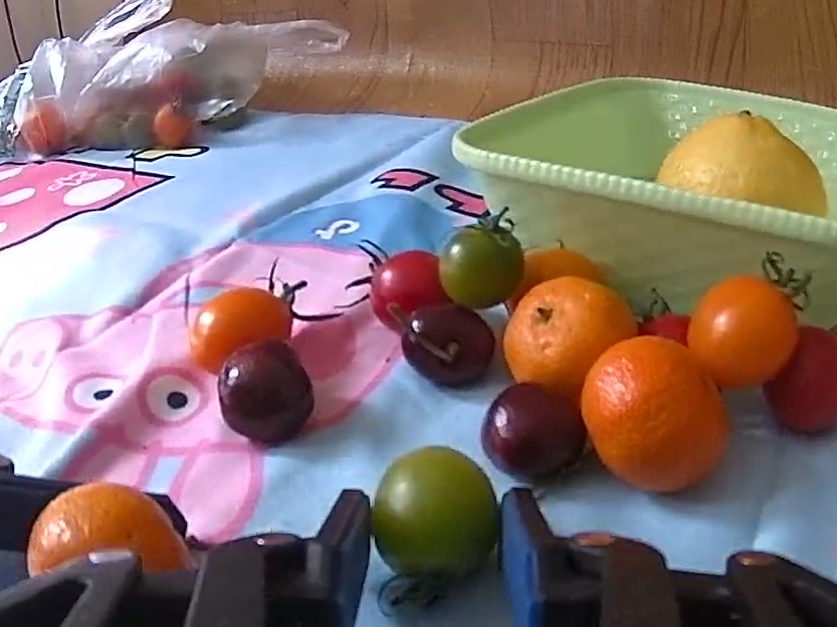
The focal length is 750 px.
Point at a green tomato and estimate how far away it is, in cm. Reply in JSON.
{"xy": [435, 512], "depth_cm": 13.3}
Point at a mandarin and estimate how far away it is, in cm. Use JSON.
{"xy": [103, 528], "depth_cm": 11.8}
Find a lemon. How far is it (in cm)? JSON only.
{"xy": [744, 166], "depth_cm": 22.6}
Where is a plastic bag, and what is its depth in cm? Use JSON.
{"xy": [129, 78], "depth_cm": 47.3}
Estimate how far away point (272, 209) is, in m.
0.352
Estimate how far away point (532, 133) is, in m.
0.311
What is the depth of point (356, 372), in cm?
23.3
